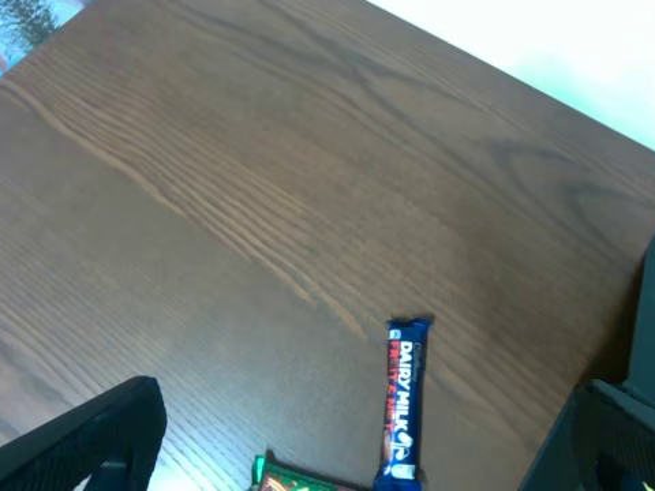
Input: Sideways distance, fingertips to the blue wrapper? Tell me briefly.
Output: Looks like 3.9 cm right.
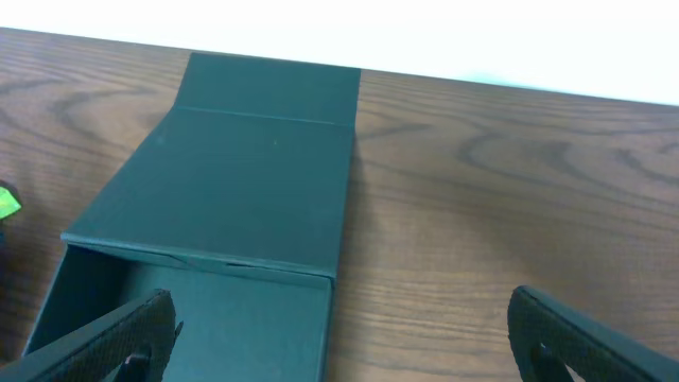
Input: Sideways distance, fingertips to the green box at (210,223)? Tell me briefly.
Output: Looks like 9.8 cm left.
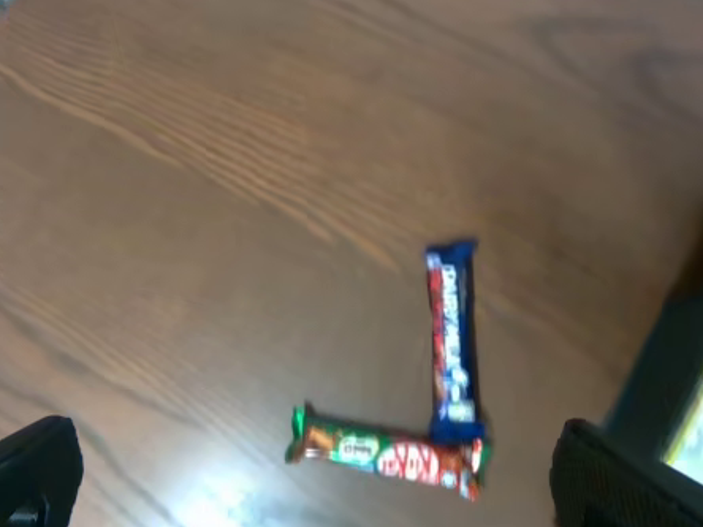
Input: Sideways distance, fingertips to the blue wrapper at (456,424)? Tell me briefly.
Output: Looks like 10.2 cm right.
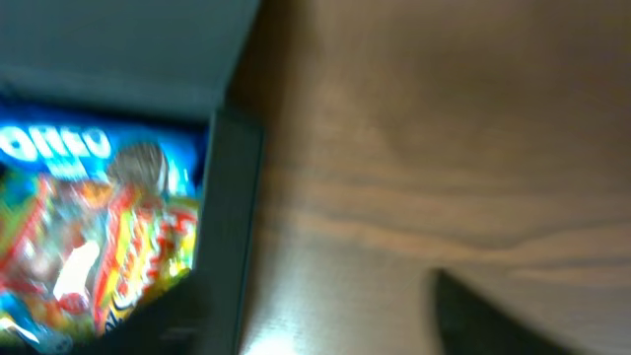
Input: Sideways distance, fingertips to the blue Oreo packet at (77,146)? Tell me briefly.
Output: Looks like 14.6 cm left.
